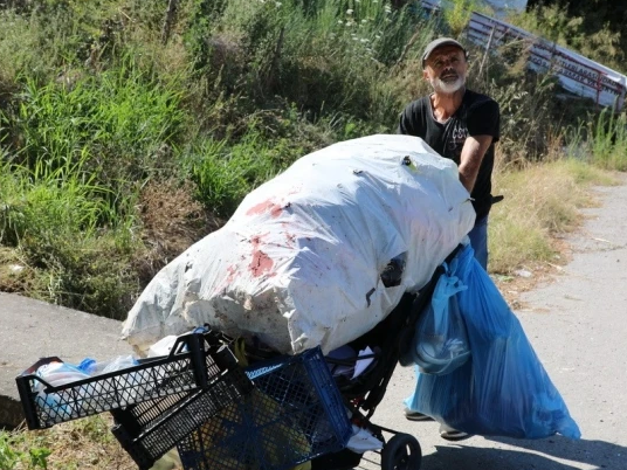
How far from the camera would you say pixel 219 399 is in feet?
12.0

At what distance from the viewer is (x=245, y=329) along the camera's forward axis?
3746 mm

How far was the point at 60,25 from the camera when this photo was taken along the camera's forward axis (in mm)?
9516

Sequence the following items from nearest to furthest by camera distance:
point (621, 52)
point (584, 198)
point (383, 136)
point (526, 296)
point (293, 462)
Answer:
point (293, 462) < point (383, 136) < point (526, 296) < point (584, 198) < point (621, 52)

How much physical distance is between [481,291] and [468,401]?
549 mm

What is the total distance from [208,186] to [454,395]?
375cm

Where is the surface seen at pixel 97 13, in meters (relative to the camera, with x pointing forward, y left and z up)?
(9.92, 2.22, 2.28)

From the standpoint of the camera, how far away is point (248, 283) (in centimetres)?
365

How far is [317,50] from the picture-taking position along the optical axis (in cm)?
1171

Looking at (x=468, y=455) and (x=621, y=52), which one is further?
(x=621, y=52)

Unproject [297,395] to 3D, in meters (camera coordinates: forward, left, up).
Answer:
(3.81, 0.06, -0.64)

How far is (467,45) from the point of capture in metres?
16.1

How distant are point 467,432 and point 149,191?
375 centimetres

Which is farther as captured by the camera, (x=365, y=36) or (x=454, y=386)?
(x=365, y=36)

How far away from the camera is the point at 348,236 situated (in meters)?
3.92

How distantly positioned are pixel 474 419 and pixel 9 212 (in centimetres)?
360

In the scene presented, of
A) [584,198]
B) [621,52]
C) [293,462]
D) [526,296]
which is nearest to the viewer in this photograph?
[293,462]

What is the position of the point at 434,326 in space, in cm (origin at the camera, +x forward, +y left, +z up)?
(444, -56, -42)

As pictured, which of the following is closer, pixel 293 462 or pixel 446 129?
pixel 293 462

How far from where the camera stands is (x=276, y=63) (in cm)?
1104

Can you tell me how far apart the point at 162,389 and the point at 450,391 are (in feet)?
5.66

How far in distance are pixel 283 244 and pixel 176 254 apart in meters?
3.61

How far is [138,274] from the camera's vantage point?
6.82 meters
